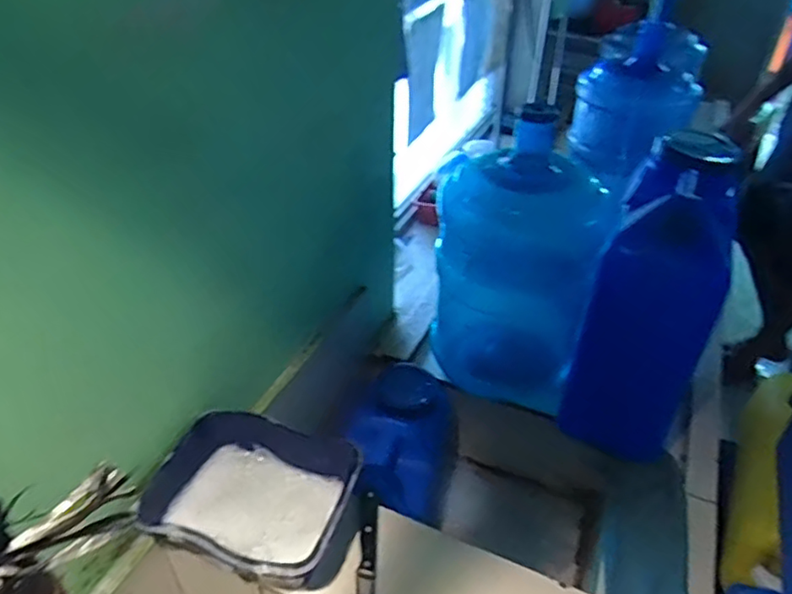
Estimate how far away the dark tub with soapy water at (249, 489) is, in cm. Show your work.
Opposite edges: (162, 465), (358, 530)
Real span ≈ 22.3 cm
Apparent span = sqrt((358 - 162)^2 + (530 - 465)^2) = 206 px
Focal length ≈ 610 px
Distance = focal length * real span / apparent span = 610 * 22.3 / 206 = 66.0 cm
